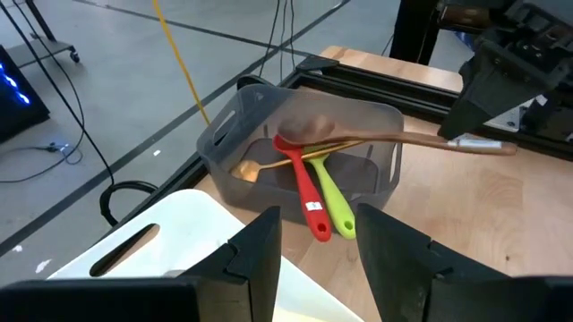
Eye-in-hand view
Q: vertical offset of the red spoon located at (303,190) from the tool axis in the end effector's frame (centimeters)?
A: The up/down offset of the red spoon located at (303,190) from the tool axis, in the gripper's frame, is 5.3 centimeters down.
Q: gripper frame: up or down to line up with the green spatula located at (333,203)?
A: In the gripper's frame, the vertical direction toward the green spatula located at (333,203) is down.
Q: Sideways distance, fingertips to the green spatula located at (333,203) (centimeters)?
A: 2.6 centimeters right to line up with the green spatula located at (333,203).
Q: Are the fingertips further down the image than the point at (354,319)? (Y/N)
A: N.
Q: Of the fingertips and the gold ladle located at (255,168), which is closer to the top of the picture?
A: The gold ladle located at (255,168) is nearer the top of the picture than the fingertips.
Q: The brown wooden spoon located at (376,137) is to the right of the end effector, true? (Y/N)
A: Y
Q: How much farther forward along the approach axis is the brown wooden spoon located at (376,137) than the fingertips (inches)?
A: Around 7.2 inches to go.
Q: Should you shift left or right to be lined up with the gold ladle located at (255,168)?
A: Left, that's it.
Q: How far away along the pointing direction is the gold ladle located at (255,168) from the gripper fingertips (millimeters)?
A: About 213 millimeters.
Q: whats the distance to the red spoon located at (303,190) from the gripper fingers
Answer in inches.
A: About 5.7 inches straight-line.
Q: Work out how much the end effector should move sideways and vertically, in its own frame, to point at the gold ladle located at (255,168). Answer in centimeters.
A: To center the gold ladle located at (255,168) on the tool axis, the gripper moves 4.9 centimeters left and 6.3 centimeters down.
